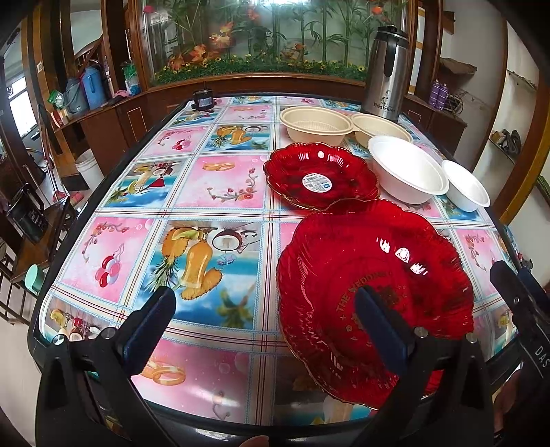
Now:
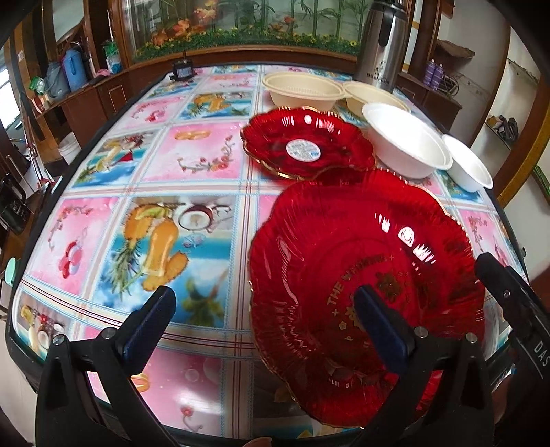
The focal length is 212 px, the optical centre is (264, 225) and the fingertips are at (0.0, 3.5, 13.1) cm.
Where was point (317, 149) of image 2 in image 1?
[329, 181]
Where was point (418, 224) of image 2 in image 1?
[415, 245]
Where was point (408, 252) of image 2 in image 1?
[406, 269]
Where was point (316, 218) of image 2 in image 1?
[328, 241]
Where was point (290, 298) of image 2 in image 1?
[308, 305]
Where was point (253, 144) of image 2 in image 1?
[274, 178]
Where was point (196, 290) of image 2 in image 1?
[229, 299]
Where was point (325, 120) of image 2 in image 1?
[335, 155]
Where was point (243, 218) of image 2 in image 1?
[267, 242]
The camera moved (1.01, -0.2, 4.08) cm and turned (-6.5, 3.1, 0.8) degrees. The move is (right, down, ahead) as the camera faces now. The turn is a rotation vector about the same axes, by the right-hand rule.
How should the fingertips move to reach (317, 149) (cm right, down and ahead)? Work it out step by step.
Same point in image 1: (329, 181)
Lens distortion: small
Without the rotation = (329, 181) rotated by (6.5, -3.1, -0.8) degrees = (318, 155)
Parallax in y = 155 - 149 = 6 px, too small to triangulate
Estimated depth ≈ 25.6 cm
Right of the camera ≈ 6.9 cm
Down from the camera ≈ -9.8 cm
Offset = (right, down, depth) - fingertips = (6.9, -9.8, 25.6) - (0.0, 3.5, 13.1) = (6.9, -13.3, 12.5) cm
Between the fingers? no
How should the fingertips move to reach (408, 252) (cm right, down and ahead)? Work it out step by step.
Same point in image 1: (406, 269)
Lens distortion: too large to triangulate
Estimated depth ≈ 17.4 cm
Right of the camera ≈ 14.3 cm
Down from the camera ≈ 2.7 cm
Offset = (right, down, depth) - fingertips = (14.3, 2.7, 17.4) - (0.0, 3.5, 13.1) = (14.3, -0.8, 4.3) cm
Between the fingers? no
